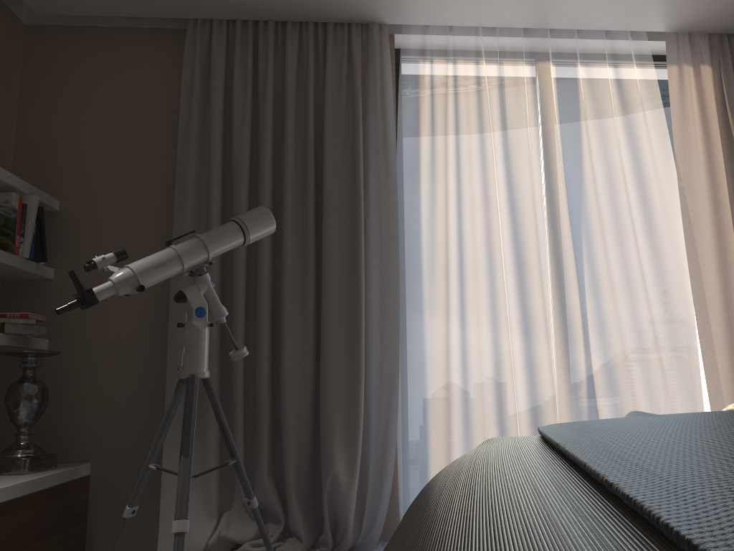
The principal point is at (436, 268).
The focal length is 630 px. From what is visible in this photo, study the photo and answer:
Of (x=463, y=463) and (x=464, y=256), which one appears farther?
(x=464, y=256)

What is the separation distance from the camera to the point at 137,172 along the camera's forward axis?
3.05m

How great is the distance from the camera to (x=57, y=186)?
3.00 m

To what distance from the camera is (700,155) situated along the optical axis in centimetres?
328

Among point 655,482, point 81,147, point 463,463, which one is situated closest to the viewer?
point 655,482

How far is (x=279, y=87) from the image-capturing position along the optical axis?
10.3ft

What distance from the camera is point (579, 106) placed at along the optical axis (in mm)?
3244

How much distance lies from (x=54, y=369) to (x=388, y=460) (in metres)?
1.57

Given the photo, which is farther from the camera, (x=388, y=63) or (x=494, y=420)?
(x=388, y=63)

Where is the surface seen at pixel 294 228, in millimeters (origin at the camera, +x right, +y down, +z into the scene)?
(-660, -189, 2929)

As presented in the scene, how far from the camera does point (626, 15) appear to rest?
3.20 meters

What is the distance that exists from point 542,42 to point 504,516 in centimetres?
312

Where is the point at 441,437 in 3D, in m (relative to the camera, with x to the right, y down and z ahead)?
(0.02, 0.77, 2.88)

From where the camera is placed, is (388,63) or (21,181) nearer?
(21,181)

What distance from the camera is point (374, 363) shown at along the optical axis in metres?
2.84

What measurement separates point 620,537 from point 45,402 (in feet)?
9.21

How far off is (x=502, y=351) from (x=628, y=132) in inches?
53.1

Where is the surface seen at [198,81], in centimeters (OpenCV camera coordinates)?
(-115, -91, 306)

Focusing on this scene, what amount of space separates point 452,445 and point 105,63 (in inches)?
99.7

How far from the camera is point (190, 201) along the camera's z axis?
295 centimetres

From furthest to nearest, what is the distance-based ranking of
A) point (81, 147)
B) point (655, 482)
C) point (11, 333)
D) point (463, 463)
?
point (81, 147), point (11, 333), point (463, 463), point (655, 482)

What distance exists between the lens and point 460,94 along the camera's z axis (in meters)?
3.20

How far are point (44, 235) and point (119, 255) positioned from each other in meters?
0.89
